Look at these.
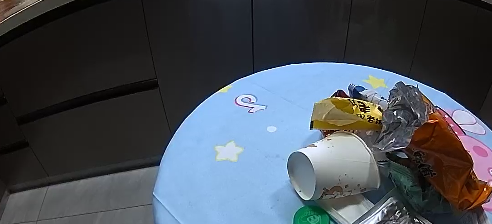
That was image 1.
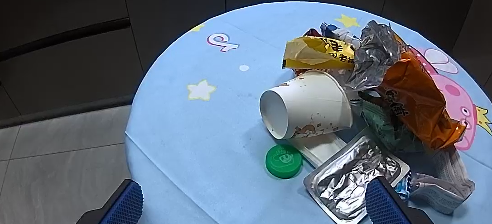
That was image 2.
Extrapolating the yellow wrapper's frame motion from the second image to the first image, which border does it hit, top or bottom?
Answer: bottom
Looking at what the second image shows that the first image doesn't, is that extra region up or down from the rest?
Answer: down
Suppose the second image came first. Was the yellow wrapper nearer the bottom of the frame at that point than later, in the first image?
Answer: no
